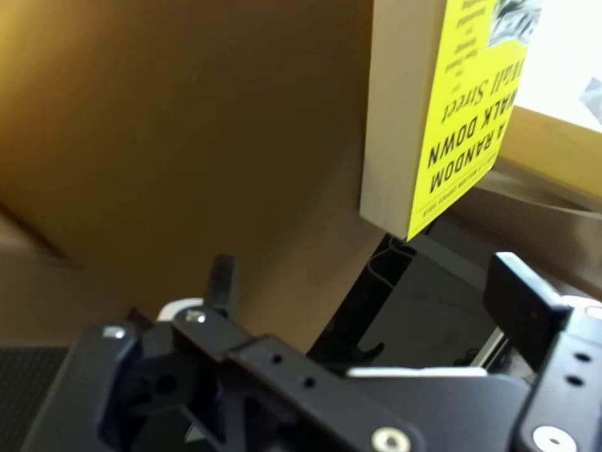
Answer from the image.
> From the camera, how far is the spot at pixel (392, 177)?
300 millimeters
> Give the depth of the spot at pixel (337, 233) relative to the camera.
353 millimeters
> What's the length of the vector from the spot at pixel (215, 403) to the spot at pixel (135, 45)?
291 millimeters
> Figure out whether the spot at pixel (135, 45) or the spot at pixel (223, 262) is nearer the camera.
the spot at pixel (223, 262)
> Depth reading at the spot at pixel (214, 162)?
326 millimeters
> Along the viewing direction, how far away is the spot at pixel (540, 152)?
493 millimeters
